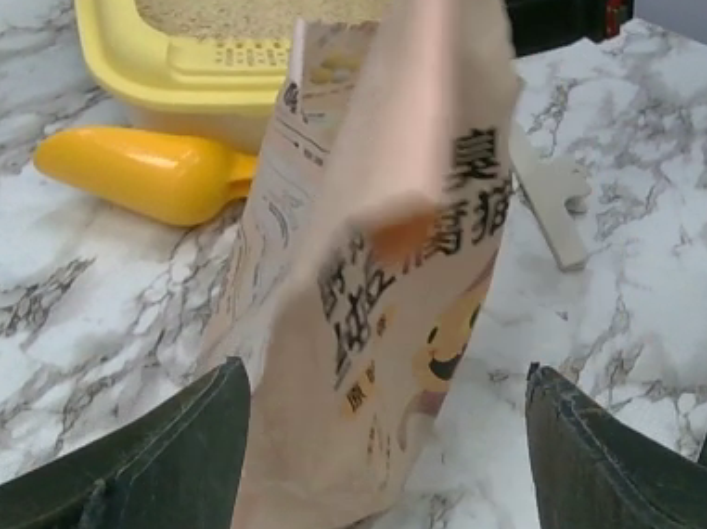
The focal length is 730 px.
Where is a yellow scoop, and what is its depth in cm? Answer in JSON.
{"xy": [179, 180], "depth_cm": 44.3}
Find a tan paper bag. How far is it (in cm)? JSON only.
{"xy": [351, 294], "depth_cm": 22.3}
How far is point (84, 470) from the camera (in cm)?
9.2
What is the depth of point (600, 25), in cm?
30.9
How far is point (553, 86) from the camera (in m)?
0.642
